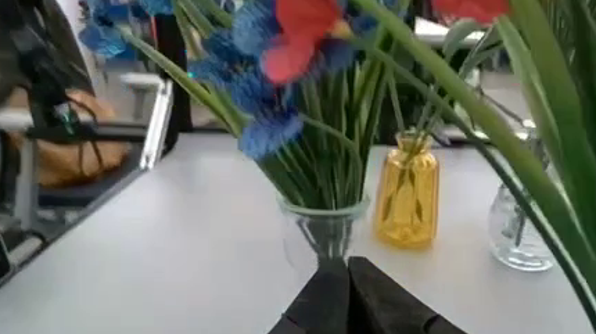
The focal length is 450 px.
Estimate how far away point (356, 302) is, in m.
0.085
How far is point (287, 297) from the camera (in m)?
0.383
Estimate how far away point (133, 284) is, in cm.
39.7
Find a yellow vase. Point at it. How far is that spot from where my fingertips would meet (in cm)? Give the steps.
Where the fingertips would meet: pixel (346, 279), depth ≈ 10.9 cm
Yellow vase: pixel (406, 201), depth ≈ 43.9 cm
Ahead = object depth - fingertip depth = 43.9 - 10.9 = 33.0 cm
Right of the fingertips ≈ 9.0 cm
Down from the fingertips ≈ -1.9 cm
Total distance = sqrt(ahead^2 + right^2 + down^2) = sqrt(33.0^2 + 9.0^2 + (-1.9)^2) = 34.3 cm
